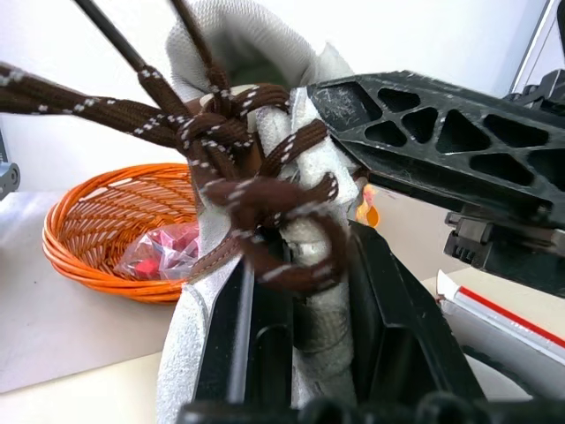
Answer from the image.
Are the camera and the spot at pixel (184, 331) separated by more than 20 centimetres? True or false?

false

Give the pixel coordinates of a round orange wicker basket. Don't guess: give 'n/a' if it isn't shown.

(106, 230)

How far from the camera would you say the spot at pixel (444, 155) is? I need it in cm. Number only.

7.6

